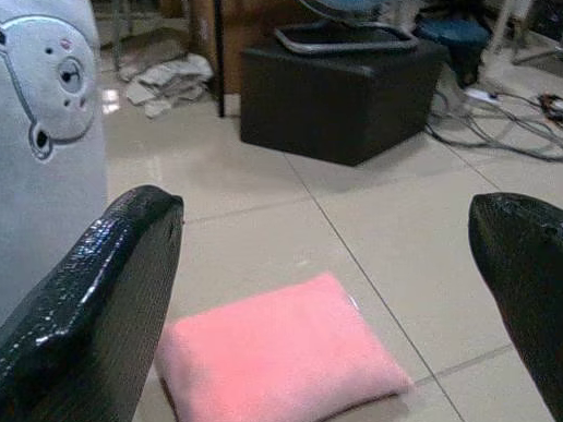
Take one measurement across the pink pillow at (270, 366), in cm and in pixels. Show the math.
Actual span ≈ 33.1 cm
Opposite edges: (169, 399), (375, 334)
Span in pixels = √((375 − 169)² + (399 − 334)²) = 216 px
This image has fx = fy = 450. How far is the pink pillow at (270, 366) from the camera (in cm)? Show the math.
Depth = focal length × actual span ÷ span in pixels = 450 × 33.1 ÷ 216 = 69.0 cm
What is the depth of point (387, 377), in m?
0.689
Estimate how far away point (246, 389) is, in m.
0.625
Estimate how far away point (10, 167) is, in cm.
24.6
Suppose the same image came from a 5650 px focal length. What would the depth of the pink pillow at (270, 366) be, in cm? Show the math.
Depth = focal length × actual span ÷ span in pixels = 5650 × 33.1 ÷ 216 = 865.8 cm
